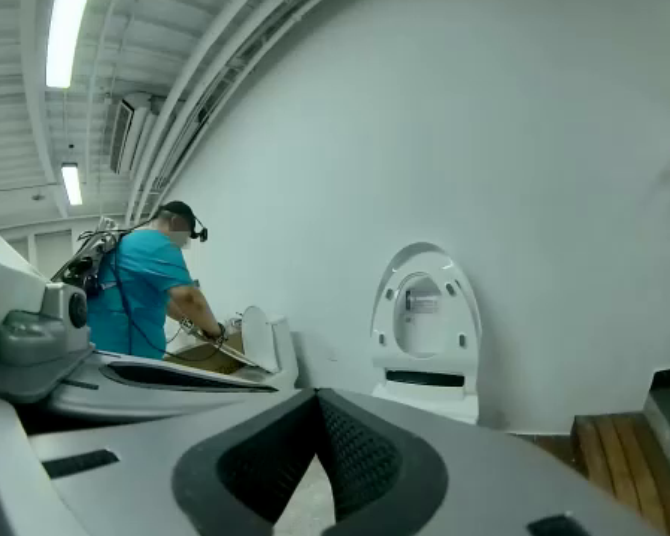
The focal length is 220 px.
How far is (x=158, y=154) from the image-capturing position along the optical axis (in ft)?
6.723

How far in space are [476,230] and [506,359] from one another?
0.538m

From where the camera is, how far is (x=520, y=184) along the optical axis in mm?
701

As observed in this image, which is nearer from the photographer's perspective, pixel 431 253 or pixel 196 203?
pixel 431 253

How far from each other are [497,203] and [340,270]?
79.9cm

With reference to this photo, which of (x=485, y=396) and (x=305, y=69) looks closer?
(x=485, y=396)

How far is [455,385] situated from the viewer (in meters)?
0.726

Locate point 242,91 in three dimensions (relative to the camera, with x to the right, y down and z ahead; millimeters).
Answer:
(-800, -1579, 1650)

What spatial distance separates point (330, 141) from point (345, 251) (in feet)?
2.077

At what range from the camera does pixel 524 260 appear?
0.717 metres

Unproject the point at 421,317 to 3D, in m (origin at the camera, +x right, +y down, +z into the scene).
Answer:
(0.354, 0.198, 0.883)

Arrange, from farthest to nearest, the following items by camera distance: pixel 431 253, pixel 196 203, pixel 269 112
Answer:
pixel 196 203
pixel 269 112
pixel 431 253

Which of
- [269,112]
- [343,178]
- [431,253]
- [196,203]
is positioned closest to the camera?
[431,253]

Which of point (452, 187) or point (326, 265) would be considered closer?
point (452, 187)

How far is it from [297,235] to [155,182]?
300.1 cm

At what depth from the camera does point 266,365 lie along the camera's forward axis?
135.4 cm

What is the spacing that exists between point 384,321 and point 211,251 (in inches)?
78.31

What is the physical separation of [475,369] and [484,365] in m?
0.186

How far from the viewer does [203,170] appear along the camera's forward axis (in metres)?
2.157

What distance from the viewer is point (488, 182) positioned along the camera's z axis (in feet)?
2.527

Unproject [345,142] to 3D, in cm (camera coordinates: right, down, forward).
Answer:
(6.0, -67.3, 113.9)

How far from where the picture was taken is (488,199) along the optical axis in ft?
2.553

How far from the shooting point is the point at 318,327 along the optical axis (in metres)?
1.363
